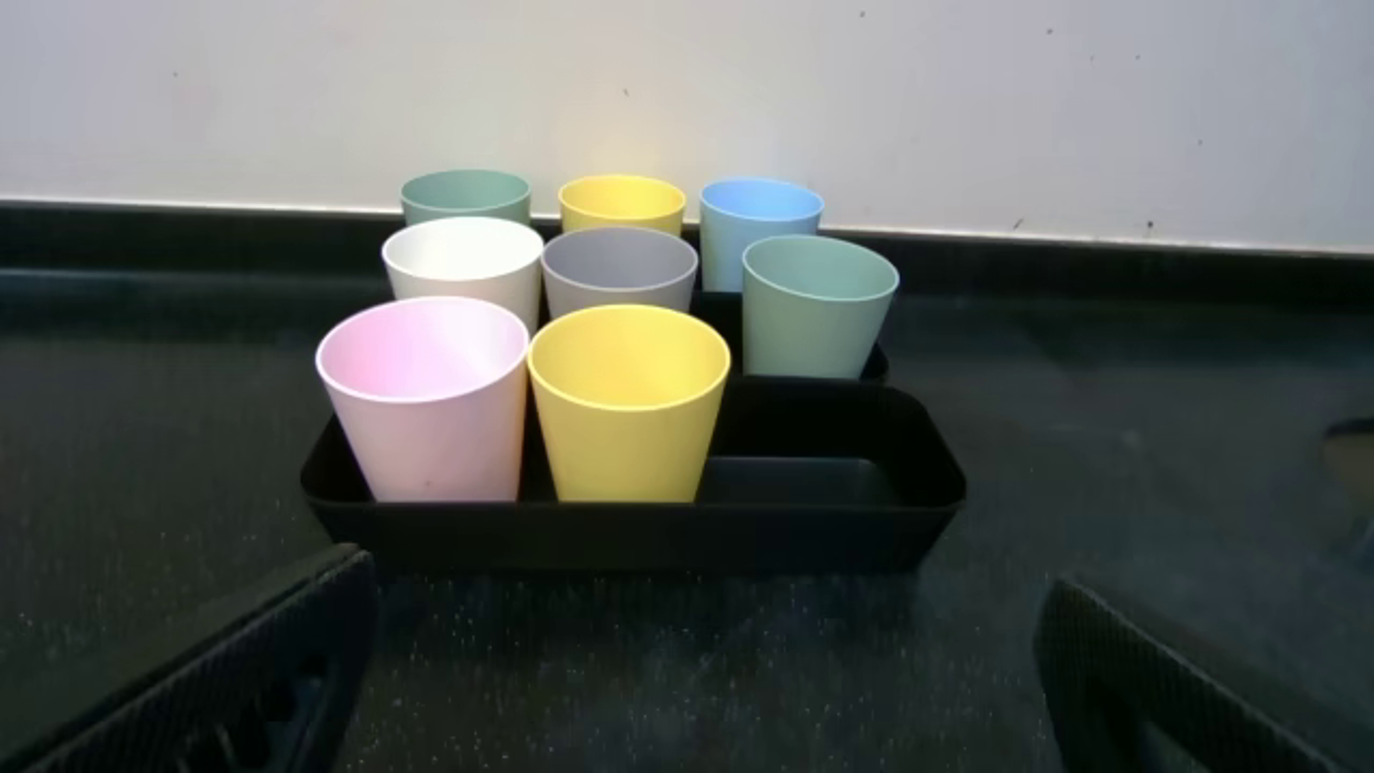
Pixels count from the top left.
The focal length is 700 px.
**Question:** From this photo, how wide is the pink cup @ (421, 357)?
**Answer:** 65 mm

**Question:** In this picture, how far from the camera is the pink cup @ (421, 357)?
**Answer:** 280 mm

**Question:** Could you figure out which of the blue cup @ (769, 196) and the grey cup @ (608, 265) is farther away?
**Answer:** The blue cup

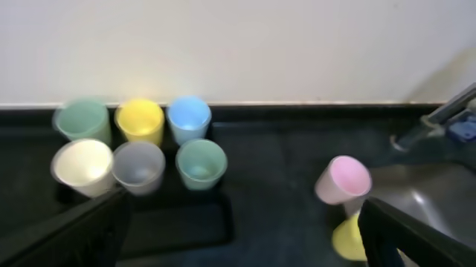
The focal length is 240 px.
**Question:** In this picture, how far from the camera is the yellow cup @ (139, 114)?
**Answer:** 432 mm

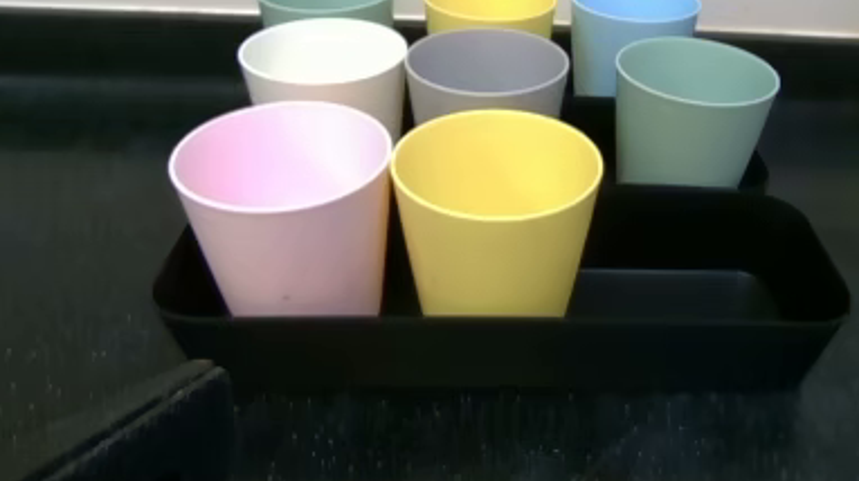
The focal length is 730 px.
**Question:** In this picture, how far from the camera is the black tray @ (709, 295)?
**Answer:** 339 mm

